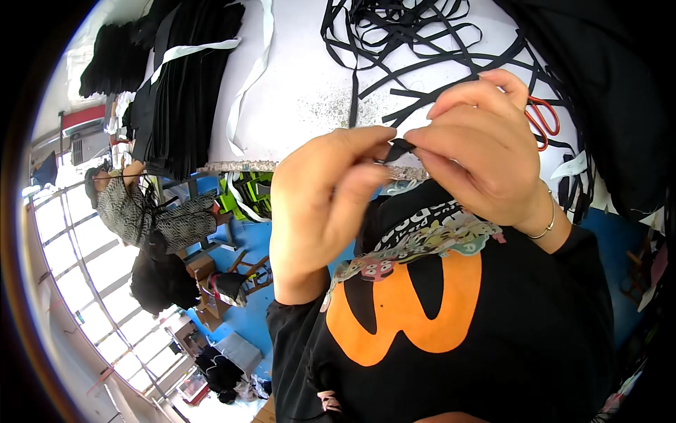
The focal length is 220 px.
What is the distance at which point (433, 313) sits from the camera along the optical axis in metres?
0.155

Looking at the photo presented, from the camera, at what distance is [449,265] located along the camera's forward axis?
0.531 ft

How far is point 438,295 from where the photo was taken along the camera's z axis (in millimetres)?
160

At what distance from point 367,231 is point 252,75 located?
51.3 cm

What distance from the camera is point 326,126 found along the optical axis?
450 mm

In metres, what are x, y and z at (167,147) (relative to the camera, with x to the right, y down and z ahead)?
(-0.531, -0.183, 0.419)

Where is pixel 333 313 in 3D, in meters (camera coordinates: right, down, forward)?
(-0.020, 0.099, 0.194)

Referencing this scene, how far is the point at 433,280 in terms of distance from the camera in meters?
0.166

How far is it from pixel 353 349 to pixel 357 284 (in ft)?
0.209

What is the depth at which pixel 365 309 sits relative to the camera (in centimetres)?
18.3

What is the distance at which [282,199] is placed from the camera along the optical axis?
0.124 metres

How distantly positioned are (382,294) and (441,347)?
7.2 centimetres

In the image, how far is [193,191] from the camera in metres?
1.746

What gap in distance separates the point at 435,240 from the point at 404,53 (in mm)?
379

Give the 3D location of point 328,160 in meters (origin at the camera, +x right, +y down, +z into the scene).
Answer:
(-0.014, -0.029, 0.118)

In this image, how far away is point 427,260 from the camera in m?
0.177
